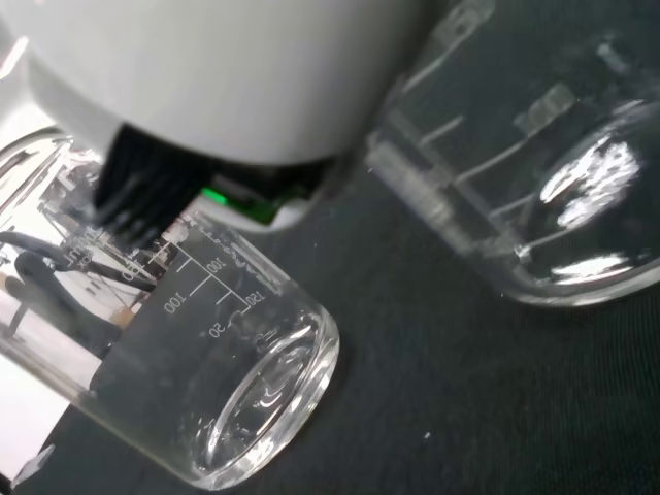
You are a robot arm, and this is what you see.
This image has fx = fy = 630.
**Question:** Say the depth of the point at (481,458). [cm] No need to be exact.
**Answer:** Approximately 11 centimetres.

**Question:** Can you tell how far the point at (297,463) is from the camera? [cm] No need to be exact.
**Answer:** Approximately 15 centimetres.

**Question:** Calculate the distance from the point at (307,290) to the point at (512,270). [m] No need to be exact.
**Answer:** Approximately 0.11 metres.

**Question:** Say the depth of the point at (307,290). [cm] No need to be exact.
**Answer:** Approximately 24 centimetres.

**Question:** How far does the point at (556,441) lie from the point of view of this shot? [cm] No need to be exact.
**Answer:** Approximately 10 centimetres.

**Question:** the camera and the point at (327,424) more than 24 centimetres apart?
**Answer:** Nope.

